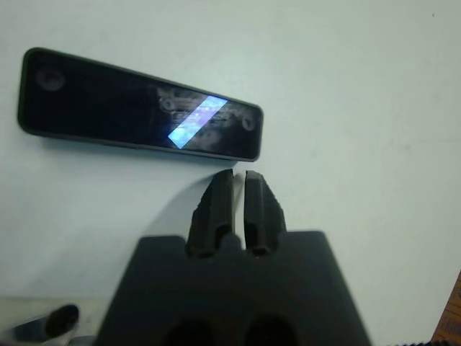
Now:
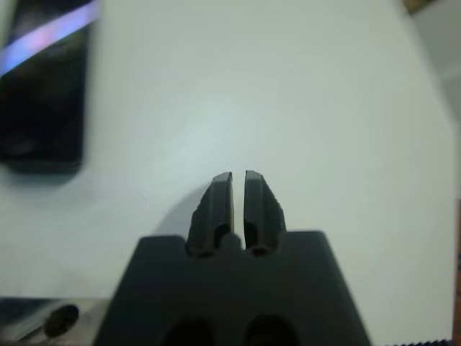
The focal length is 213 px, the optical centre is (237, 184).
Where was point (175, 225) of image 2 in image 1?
[81, 157]
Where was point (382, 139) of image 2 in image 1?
[419, 102]
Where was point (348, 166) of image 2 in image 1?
[358, 128]
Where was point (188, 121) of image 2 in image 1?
[118, 21]
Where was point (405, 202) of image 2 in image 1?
[427, 185]
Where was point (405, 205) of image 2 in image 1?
[425, 188]
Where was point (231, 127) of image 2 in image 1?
[187, 42]
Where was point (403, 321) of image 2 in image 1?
[379, 310]
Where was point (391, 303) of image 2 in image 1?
[368, 291]
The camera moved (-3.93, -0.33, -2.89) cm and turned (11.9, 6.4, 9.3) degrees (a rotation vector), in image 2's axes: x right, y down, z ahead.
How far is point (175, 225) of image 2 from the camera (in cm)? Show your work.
Match in image 1: (81, 157)
Lens distortion: small
Without the rotation = (81, 157) rotated by (-11.9, -6.4, -9.3) degrees = (41, 231)
Parallax in x = 41 − 175 = -134 px
Pixels from centre = 41 − 237 = -196 px
Depth = (focal length × move right − pixels from centre × move ahead) / parallax = (213 × (-3.93) − (-196) × (-2.89)) / (-134) = (-837.09 − 566.44) / (-134) = -1403.53 / (-134) = 10.5 cm
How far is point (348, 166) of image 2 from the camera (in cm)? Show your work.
Match in image 1: (358, 128)
Lens distortion: small
Without the rotation = (358, 128) rotated by (-11.9, -6.4, -9.3) degrees = (318, 160)
Parallax in x = 318 − 348 = -30 px
Pixels from centre = 318 − 237 = 81 px
Depth = (focal length × move right − pixels from centre × move ahead) / parallax = (213 × (-3.93) − 81 × (-2.89)) / (-30) = (-837.09 − (-234.09)) / (-30) = -603 / (-30) = 20.1 cm
